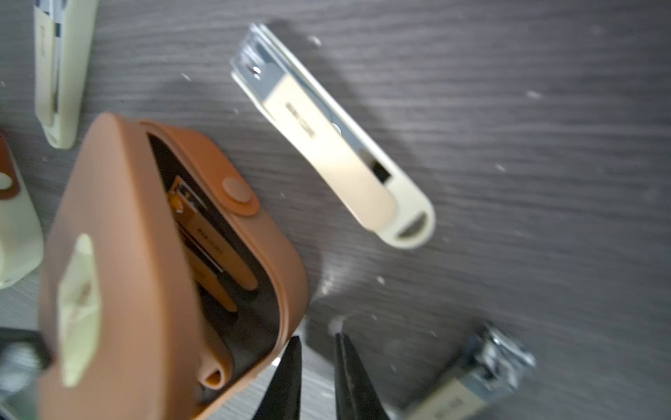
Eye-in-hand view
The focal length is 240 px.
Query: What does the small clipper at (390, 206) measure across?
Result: 1.8 cm.
